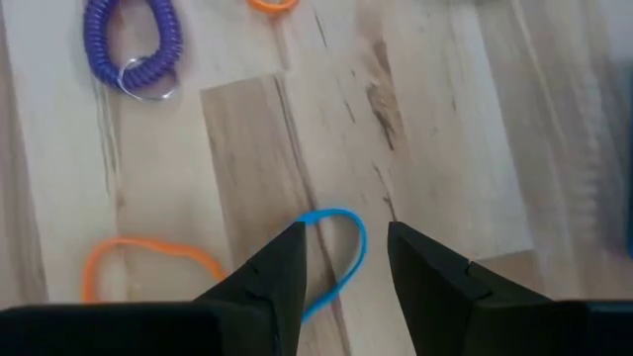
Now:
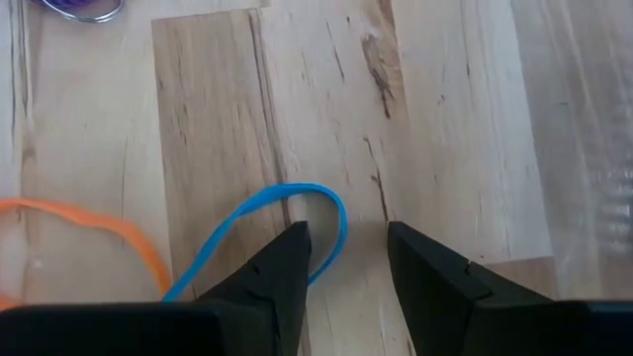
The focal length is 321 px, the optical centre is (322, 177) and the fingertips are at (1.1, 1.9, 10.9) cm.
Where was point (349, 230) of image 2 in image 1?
[369, 240]
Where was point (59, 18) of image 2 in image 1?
[132, 100]
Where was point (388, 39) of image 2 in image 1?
[387, 86]
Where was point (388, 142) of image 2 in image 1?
[394, 170]
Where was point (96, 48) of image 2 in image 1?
[161, 118]
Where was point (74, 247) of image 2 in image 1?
[161, 272]
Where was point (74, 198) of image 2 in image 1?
[158, 233]
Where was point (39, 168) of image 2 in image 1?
[129, 213]
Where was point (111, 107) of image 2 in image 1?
[176, 162]
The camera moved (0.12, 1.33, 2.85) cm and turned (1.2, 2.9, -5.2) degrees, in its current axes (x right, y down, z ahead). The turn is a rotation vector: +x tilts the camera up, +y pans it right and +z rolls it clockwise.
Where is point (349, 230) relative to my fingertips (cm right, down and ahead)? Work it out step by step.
Match in image 1: (369, 240)
Lens distortion: small
Corrected for the turn = (369, 240) rotated by (-1.2, -2.9, 5.2) degrees = (347, 250)
Shift in y = 250 − 230 = 20 px
Pixels from centre = 250 − 177 = 73 px
Depth = (focal length × move down − pixels from centre × move ahead) / shift = (321 × 1.33 − 73 × 2.85) / 20 = (426.93 − 208.05) / 20 = 218.88 / 20 = 10.9 cm
Right of the camera = (x − centre x) × depth / focal length = (349 − 322) × 10.9 / 321 = 0.9 cm
Down from the camera = (y − centre y) × depth / focal length = (230 − 177) × 10.9 / 321 = 1.8 cm
Offset = (right, down, depth) − fingertips = (0.9, 1.8, 10.9) − (1.1, 1.9, 10.9) = (-0.2, -0.1, 0.0) cm
Is that point where the fingertips would close? yes
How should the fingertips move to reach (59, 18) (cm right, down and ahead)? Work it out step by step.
Match in image 1: (132, 100)
Lens distortion: small
Corrected for the turn = (132, 100) rotated by (-1.2, -2.9, 5.2) degrees = (118, 87)
Shift in y = 87 − 18 = 69 px
Pixels from centre = 87 − 177 = -90 px
Depth = (focal length × move down − pixels from centre × move ahead) / shift = (321 × 1.33 − (-90) × 2.85) / 69 = (426.93 − (-256.5)) / 69 = 683.43 / 69 = 9.9 cm
Right of the camera = (x − centre x) × depth / focal length = (59 − 322) × 9.9 / 321 = -8.1 cm
Down from the camera = (y − centre y) × depth / focal length = (18 − 177) × 9.9 / 321 = -4.9 cm
Offset = (right, down, depth) − fingertips = (-8.1, -4.9, 9.9) − (1.1, 1.9, 10.9) = (-9.2, -6.8, -1.0) cm
Is that point where the fingertips would close? no
